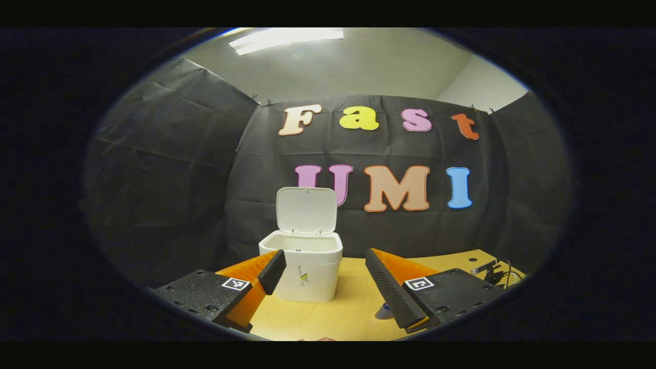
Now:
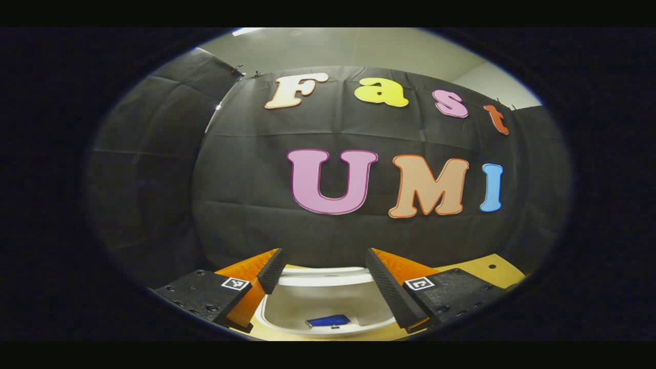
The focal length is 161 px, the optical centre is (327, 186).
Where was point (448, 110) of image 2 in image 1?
[413, 127]
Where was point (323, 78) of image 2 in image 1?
[318, 110]
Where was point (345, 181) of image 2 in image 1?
[332, 186]
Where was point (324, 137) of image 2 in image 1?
[318, 156]
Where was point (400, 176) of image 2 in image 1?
[370, 181]
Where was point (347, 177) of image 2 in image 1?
[333, 183]
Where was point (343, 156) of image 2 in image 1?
[330, 168]
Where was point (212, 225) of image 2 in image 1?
[237, 219]
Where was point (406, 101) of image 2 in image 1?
[377, 125]
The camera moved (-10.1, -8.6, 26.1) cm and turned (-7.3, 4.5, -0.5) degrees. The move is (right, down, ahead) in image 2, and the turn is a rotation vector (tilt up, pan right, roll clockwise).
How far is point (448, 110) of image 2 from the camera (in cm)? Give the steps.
Same point in image 1: (413, 127)
Lens distortion: too large to triangulate
Estimated depth ≈ 49.4 cm
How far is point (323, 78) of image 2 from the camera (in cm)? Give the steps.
Same point in image 1: (318, 110)
Lens distortion: too large to triangulate
Estimated depth ≈ 58.4 cm
